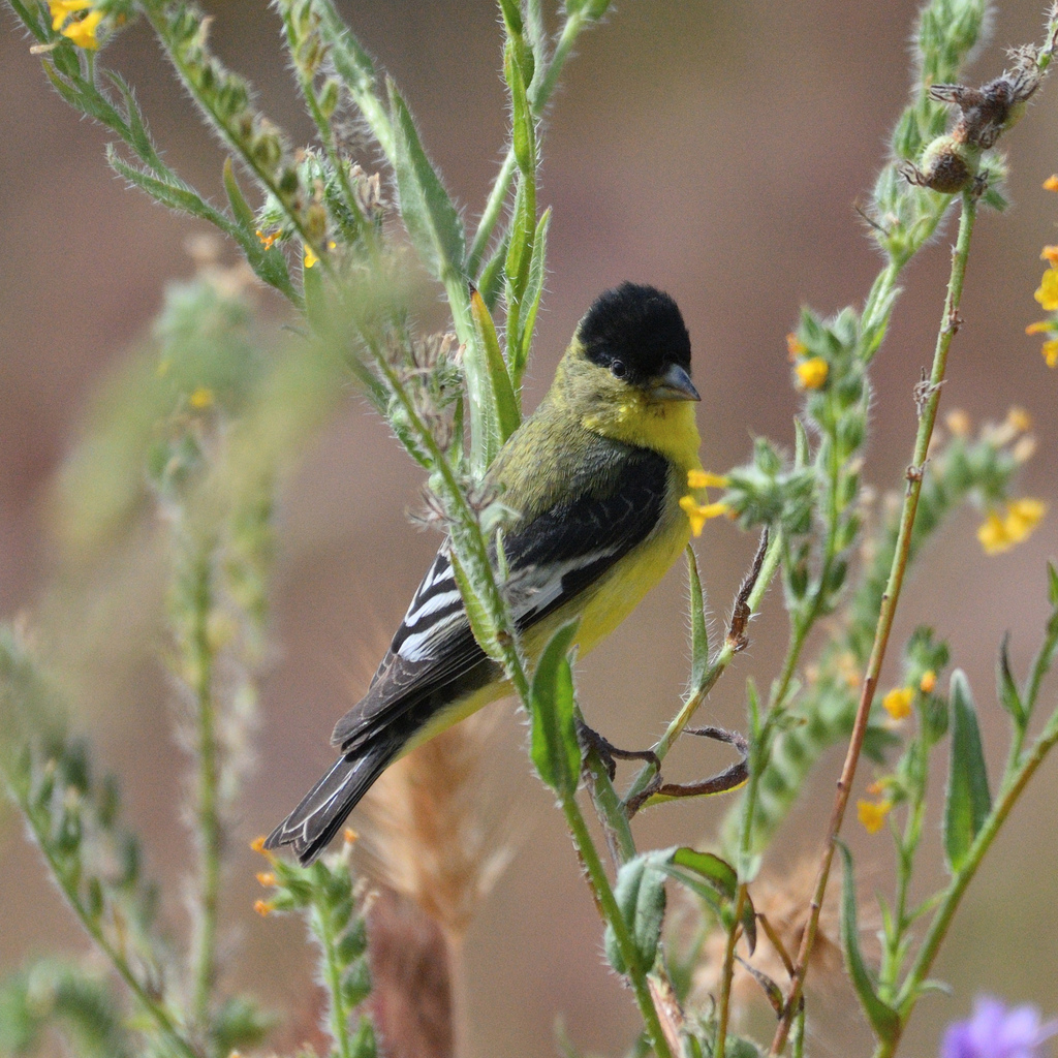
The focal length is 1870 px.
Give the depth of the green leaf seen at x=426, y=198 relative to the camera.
Around 28.9 cm

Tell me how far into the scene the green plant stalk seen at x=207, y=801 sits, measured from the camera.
Around 32.0 cm

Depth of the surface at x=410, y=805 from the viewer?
Around 31.7 cm

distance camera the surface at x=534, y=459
Around 43.8 cm

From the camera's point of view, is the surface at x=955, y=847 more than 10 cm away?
Yes

